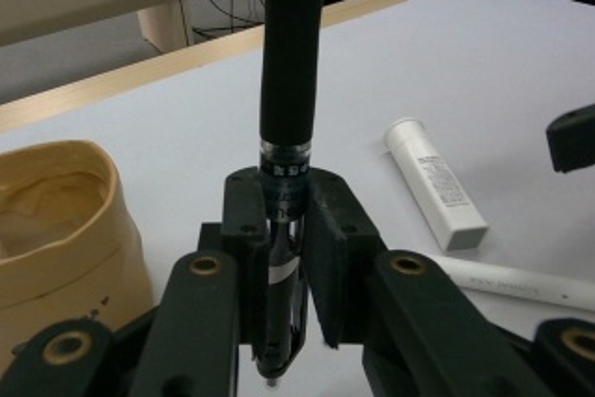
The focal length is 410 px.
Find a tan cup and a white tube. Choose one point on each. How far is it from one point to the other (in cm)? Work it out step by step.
Tan cup: at (38, 194), depth: about 18.8 cm
White tube: at (457, 224), depth: about 20.0 cm
Gap across the image: about 20.2 cm
Depth gap = 20.0 - 18.8 = 1.2 cm
Straight-line distance = sqrt(gap across the image^2 + depth gap^2) = sqrt(20.2^2 + 1.2^2) = 20.2 cm
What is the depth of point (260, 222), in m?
0.079
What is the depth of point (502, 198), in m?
0.239
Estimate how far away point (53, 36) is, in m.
2.327
